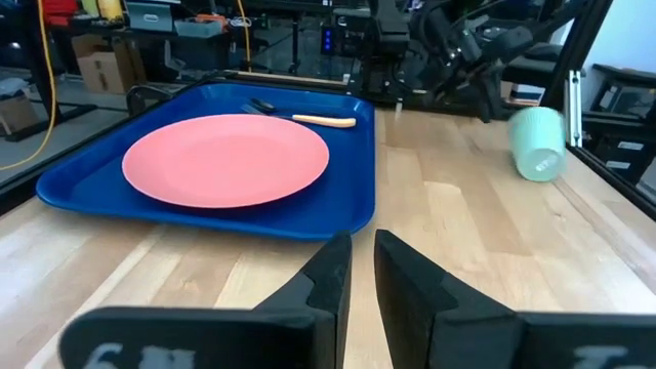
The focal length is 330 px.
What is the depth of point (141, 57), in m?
3.588
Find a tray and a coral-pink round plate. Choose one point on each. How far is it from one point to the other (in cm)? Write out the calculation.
Tray: at (83, 186), depth: about 38.3 cm
Coral-pink round plate: at (231, 160), depth: about 45.6 cm
Difference in the image plane: about 15.6 cm
Depth difference = 45.6 - 38.3 = 7.3 cm
Straight-line distance = sqrt(difference in the image plane^2 + depth difference^2) = sqrt(15.6^2 + 7.3^2) = 17.2 cm
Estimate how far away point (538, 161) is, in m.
0.469
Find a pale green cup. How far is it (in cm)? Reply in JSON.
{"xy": [536, 132], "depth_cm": 47.5}
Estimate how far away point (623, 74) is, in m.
2.833
